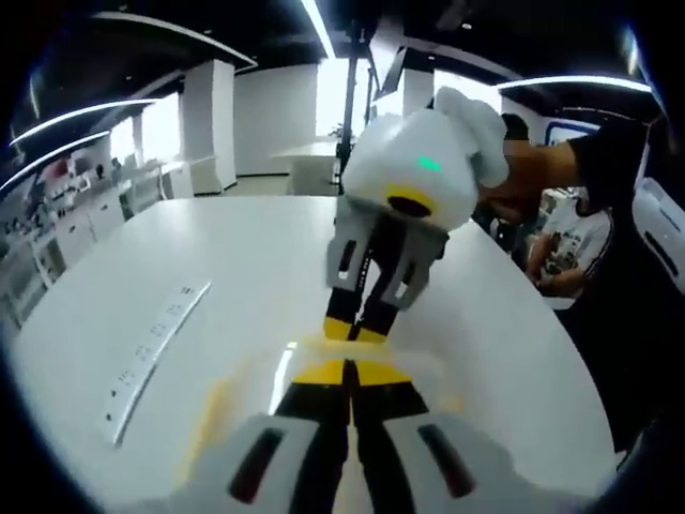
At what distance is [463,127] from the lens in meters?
0.088

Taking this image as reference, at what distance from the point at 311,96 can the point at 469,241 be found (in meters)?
4.806

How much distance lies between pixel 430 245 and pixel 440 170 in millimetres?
73

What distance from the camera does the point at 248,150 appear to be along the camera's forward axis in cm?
430.1

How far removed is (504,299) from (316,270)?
0.310m

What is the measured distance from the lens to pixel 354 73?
0.669 metres

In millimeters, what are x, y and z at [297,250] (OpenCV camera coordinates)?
(-89, -10, 399)

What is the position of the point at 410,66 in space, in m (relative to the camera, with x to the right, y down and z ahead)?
(1.351, -3.979, 3.356)

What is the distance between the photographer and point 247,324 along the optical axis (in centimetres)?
24.1

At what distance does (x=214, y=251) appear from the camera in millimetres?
381

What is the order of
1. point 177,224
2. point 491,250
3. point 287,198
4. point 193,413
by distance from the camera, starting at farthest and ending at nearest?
1. point 287,198
2. point 177,224
3. point 491,250
4. point 193,413

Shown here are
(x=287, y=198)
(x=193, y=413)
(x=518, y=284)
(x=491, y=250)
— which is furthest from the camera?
(x=287, y=198)

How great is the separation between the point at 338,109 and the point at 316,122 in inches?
21.54

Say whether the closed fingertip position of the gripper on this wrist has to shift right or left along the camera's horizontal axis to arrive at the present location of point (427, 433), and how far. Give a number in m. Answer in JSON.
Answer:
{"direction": "right", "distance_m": 0.026}

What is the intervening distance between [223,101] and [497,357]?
484.1 cm

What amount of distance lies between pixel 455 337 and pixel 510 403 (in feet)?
0.361

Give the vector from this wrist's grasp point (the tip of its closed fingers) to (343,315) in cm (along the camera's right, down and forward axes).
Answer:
(0.0, -0.9, 2.8)

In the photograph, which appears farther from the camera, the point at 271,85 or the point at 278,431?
the point at 271,85

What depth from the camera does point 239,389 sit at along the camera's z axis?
0.168 meters

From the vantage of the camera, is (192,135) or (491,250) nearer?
(491,250)

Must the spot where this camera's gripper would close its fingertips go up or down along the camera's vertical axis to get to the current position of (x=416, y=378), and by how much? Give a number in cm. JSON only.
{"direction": "down", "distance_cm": 7.1}

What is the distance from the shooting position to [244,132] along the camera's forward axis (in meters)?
4.090

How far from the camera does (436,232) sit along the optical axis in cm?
14.8

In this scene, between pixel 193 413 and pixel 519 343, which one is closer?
pixel 193 413

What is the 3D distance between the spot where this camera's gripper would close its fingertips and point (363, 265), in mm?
55

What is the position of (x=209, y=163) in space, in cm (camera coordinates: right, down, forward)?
(-242.3, -163.3, 320.3)

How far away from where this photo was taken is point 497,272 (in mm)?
362
